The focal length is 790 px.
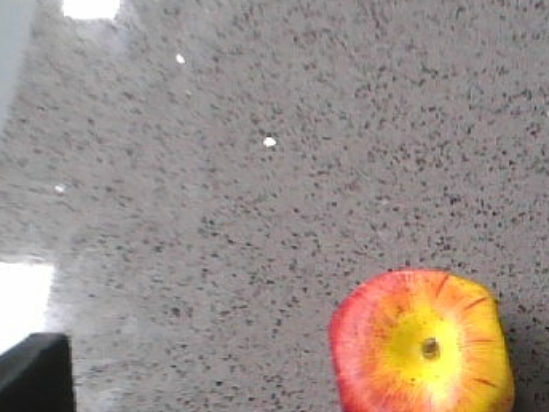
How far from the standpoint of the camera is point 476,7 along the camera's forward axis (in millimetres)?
398

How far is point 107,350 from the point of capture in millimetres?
346

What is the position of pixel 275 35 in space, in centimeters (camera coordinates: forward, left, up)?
(40.5, -0.1, 8.7)

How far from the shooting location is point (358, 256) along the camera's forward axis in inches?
13.72

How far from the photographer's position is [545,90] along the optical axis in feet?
1.223

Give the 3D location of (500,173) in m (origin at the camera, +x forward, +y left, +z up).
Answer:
(0.357, -0.105, 0.015)

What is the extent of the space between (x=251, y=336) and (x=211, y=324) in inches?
0.71

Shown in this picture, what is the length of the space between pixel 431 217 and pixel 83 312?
6.22 inches

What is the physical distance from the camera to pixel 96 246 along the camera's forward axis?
36.7 centimetres

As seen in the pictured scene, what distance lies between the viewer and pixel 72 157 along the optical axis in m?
0.388

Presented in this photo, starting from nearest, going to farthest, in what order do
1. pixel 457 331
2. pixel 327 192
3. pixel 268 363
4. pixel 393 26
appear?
pixel 457 331 → pixel 268 363 → pixel 327 192 → pixel 393 26

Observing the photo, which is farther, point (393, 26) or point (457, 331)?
point (393, 26)

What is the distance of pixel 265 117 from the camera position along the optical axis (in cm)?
38.5

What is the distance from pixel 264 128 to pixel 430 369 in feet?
0.527

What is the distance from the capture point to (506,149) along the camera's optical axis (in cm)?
36.2

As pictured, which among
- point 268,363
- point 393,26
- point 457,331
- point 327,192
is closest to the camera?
point 457,331

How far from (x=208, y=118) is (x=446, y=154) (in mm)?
116

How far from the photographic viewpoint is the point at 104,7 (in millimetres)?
425

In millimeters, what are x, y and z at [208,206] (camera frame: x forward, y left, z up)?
(369, 30, 0)

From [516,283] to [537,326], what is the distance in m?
0.020

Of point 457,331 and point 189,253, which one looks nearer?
point 457,331

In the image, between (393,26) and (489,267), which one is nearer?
(489,267)

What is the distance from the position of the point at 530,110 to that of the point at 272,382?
6.93 inches
